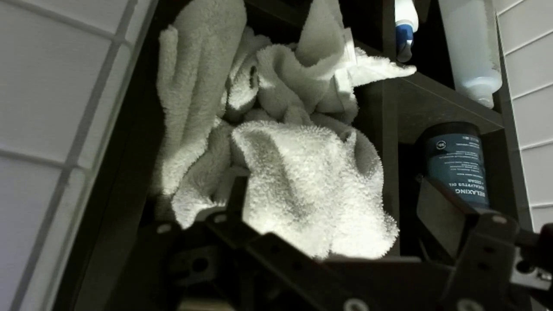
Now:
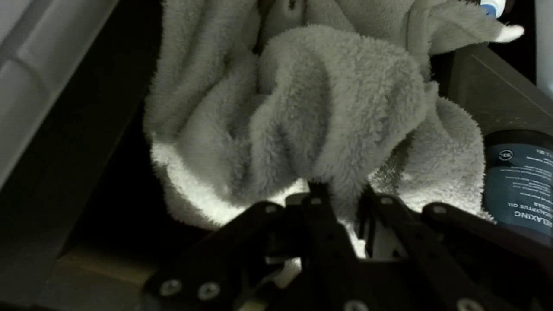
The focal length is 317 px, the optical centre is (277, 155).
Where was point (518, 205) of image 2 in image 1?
[457, 184]
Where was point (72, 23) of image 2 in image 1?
[103, 127]
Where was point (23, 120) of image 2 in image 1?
[80, 204]
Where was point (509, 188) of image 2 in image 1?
[448, 171]
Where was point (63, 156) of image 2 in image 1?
[107, 223]
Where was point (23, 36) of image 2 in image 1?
[78, 148]
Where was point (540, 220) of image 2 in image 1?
[475, 193]
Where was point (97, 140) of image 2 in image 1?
[129, 206]
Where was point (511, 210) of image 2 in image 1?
[452, 188]
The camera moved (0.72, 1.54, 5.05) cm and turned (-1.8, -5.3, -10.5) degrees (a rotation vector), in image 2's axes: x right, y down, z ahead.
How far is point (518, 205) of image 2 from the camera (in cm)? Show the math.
In image 1: (457, 184)
Lens distortion: small
Corrected for the turn = (457, 184) rotated by (1.8, 5.3, 10.5) degrees = (489, 212)
Parallax in x = 489 - 518 = -29 px
Pixels from centre = 489 - 277 = 212 px
Depth = (focal length × move right - pixels from centre × move ahead) / parallax = (317 × 0.72 - 212 × 5.05) / (-29) = (228.24 - 1070.6) / (-29) = -842.36 / (-29) = 29.0 cm
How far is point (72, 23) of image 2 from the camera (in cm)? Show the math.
In image 1: (103, 127)
Lens distortion: small
Corrected for the turn = (103, 127) rotated by (1.8, 5.3, 10.5) degrees = (147, 91)
Parallax in x = 147 - 72 = 75 px
Pixels from centre = 147 - 277 = -130 px
Depth = (focal length × move right - pixels from centre × move ahead) / parallax = (317 × 0.72 - (-130) × 5.05) / 75 = (228.24 - (-656.5)) / 75 = 884.74 / 75 = 11.8 cm
